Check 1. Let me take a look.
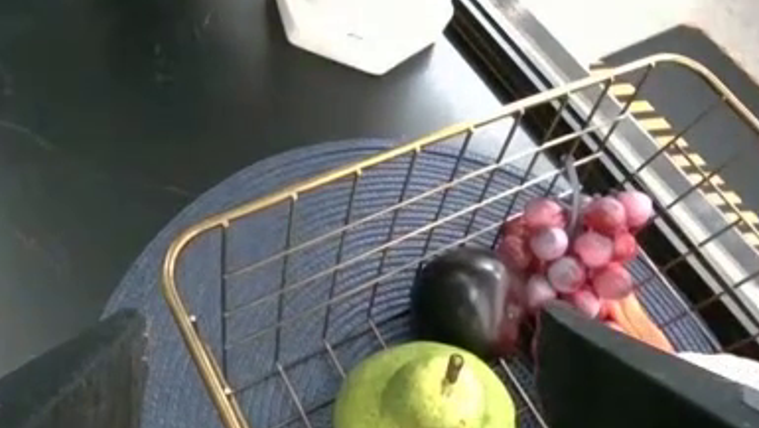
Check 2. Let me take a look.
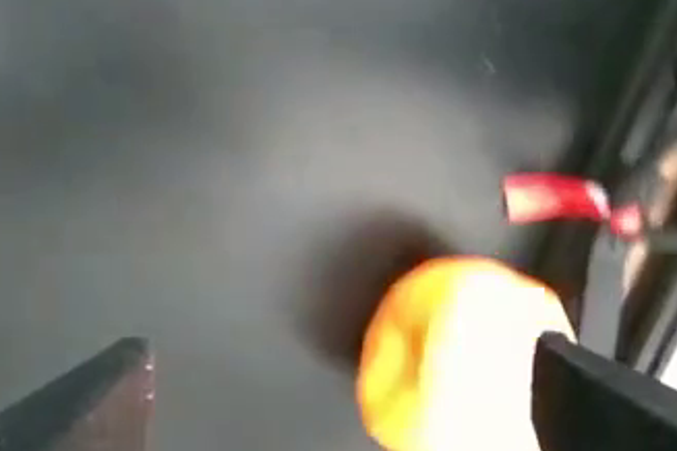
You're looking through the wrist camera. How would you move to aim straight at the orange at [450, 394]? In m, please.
right by 0.037 m, then down by 0.055 m
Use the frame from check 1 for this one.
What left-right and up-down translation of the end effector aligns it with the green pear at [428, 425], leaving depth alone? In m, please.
right by 0.040 m, then down by 0.097 m
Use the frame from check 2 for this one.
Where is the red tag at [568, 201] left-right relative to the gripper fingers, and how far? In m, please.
right by 0.092 m
